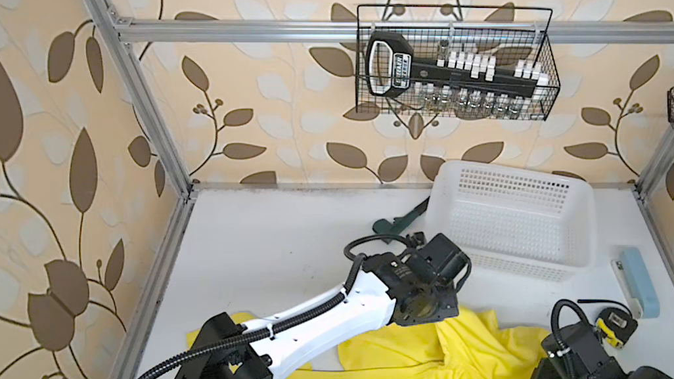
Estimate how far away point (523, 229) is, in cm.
113.9
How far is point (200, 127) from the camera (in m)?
1.13
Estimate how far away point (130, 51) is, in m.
0.98
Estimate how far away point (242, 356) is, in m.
0.50
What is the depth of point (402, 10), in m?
0.92
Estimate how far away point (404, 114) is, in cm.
112.3
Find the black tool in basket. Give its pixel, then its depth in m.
(392, 65), 0.862 m
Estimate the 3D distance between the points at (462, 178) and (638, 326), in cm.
49.1
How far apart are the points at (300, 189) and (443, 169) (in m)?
0.37
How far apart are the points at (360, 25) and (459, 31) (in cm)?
18.9
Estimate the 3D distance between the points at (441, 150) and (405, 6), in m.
0.37
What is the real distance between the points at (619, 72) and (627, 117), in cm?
12.5
